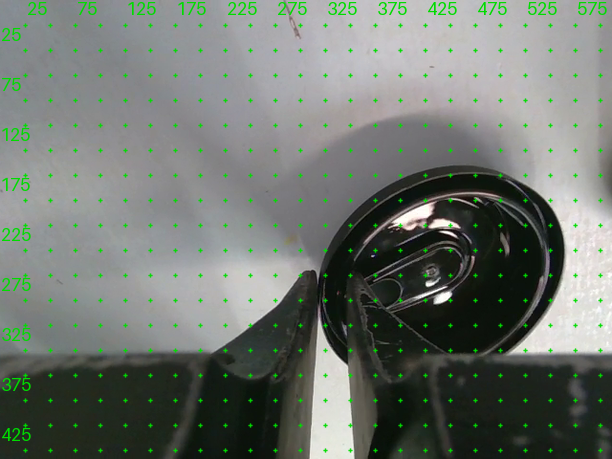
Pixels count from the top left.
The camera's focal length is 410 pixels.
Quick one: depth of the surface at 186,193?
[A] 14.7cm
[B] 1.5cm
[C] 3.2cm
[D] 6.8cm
A

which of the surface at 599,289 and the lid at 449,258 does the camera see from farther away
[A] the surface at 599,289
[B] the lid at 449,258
A

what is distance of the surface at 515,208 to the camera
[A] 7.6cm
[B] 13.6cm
B

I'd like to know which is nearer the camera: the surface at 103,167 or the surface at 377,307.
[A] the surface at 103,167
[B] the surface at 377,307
B

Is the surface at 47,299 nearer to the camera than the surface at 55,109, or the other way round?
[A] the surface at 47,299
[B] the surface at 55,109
B

